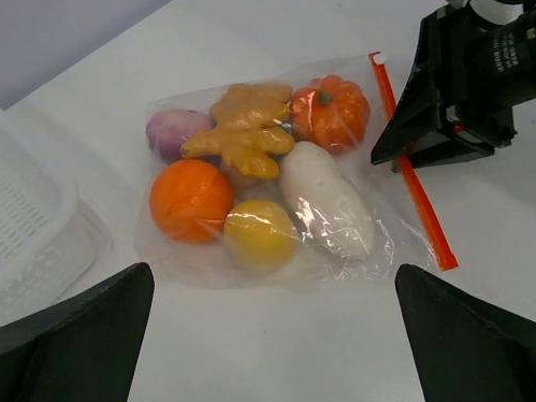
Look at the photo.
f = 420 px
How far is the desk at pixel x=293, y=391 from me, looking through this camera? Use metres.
Somewhere near 0.328 metres.
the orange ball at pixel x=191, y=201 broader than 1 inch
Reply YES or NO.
YES
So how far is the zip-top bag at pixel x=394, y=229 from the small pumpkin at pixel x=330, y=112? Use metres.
~0.126 metres
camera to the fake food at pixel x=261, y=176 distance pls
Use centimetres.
Looks like 36.2 centimetres.
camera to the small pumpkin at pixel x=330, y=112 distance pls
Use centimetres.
Close to 40.0 centimetres.
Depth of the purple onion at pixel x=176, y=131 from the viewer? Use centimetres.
39.8 centimetres or so.
